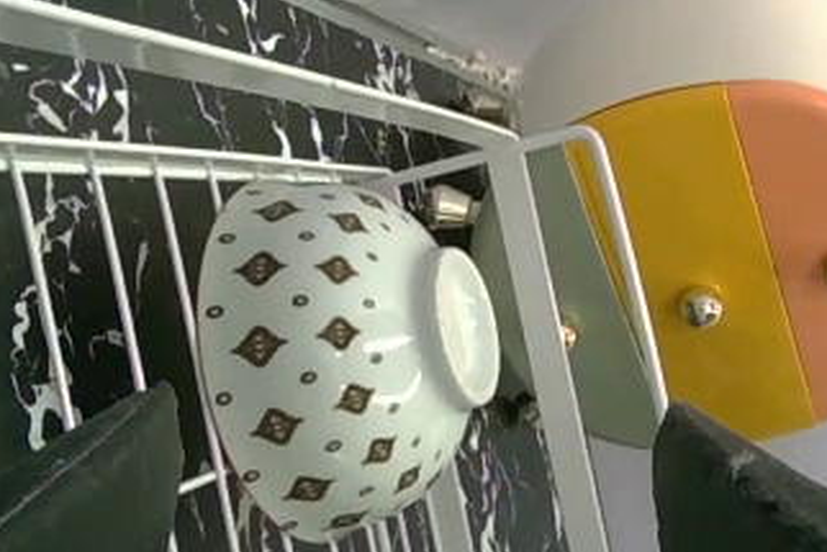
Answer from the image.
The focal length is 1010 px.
Aligning the TCP with the white bowl located at (348, 335) requires a shift to the left.
The along-axis distance from the fingertips to the white bowl located at (348, 335) works out to 8.5 cm.
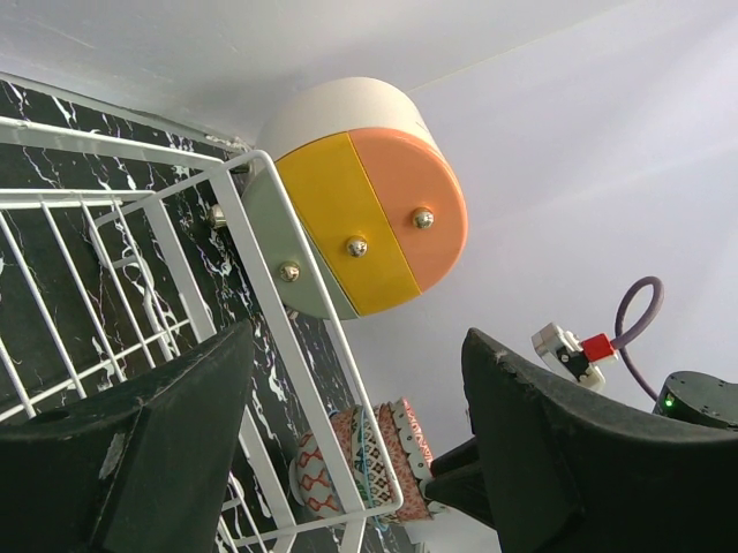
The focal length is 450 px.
Aligning the TCP with the rack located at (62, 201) requires a shift to the left.
The along-axis distance from the fingertips to the rack works out to 9.9 cm.
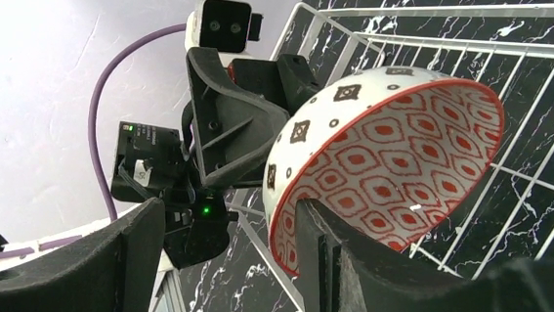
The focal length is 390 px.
Aligning the TCP with the bowl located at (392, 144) requires a shift to the right.
The along-axis distance from the fingertips to the bowl works out to 5.6 cm.
